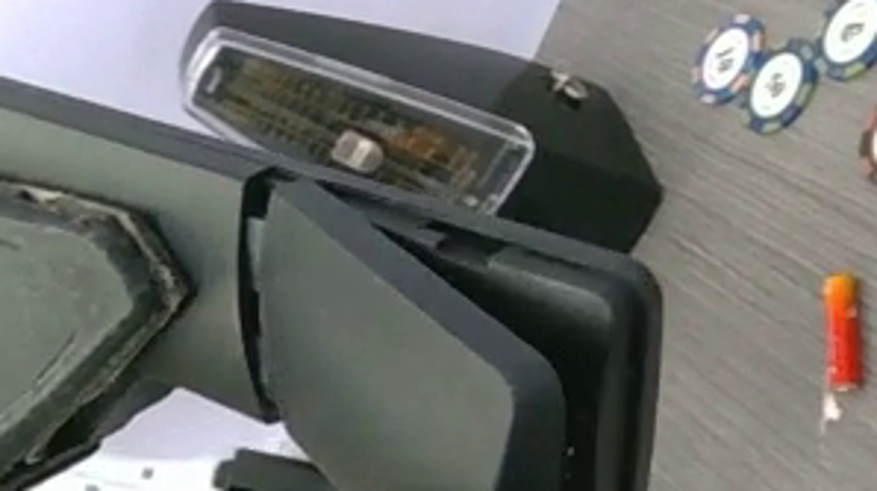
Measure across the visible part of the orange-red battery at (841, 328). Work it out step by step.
Actual span ≈ 4.1 cm
Edges: (840, 274), (844, 389)
Apparent span = √((844 - 840)² + (389 - 274)²) = 115 px
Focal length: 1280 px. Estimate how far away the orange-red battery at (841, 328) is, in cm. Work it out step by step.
Depth = focal length × actual span / apparent span = 1280 × 4.1 / 115 = 45.6 cm
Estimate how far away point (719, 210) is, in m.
0.529
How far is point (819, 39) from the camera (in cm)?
49.8
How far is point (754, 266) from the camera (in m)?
0.502
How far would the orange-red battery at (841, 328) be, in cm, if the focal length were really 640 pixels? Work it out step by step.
Depth = focal length × actual span / apparent span = 640 × 4.1 / 115 = 22.8 cm
